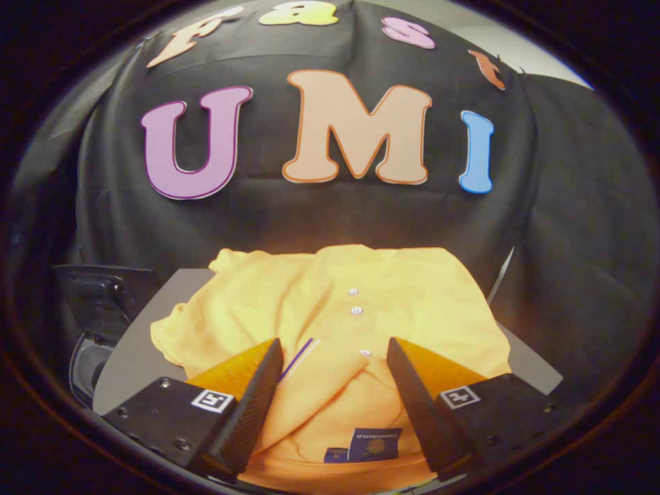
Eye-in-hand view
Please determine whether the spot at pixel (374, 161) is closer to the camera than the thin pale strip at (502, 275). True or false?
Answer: true
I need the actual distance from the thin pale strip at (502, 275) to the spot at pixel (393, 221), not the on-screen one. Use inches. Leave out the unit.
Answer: 26.1
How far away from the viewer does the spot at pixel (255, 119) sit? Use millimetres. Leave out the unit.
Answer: 380
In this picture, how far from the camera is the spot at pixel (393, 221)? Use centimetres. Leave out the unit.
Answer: 53.1
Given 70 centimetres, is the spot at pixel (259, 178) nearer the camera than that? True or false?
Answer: true
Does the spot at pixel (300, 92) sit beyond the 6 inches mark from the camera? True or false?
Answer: true
